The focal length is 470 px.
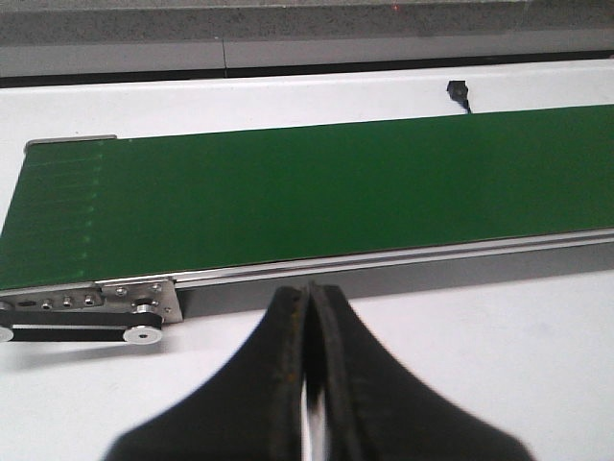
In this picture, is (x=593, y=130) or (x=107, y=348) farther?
(x=593, y=130)

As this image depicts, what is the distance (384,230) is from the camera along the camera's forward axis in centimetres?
37.4

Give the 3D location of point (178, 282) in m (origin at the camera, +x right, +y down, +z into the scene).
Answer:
(-0.095, 0.054, 0.349)

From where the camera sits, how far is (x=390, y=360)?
0.272 feet

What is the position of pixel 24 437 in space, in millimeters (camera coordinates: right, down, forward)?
(-199, 160, 332)

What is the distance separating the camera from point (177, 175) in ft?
1.32

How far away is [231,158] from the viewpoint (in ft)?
1.37

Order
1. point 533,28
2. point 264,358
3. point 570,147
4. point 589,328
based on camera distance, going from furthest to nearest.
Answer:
point 533,28 → point 570,147 → point 589,328 → point 264,358

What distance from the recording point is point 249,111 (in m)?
0.56

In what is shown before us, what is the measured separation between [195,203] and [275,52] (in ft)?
0.93

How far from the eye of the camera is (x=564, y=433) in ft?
1.14

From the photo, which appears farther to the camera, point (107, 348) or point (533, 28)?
point (533, 28)

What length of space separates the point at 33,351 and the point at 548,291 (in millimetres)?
435

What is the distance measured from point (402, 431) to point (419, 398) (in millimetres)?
10

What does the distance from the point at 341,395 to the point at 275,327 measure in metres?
0.03

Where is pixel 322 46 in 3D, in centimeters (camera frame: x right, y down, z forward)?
(1.9, -20.3, 59.0)

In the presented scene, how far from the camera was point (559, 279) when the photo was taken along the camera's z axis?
0.43 m

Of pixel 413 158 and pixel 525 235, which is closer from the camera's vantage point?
pixel 525 235

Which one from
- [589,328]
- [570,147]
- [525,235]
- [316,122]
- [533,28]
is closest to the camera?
[525,235]

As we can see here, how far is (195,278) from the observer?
34.8 cm

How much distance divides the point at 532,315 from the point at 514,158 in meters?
0.14

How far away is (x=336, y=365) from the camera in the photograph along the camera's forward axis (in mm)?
82
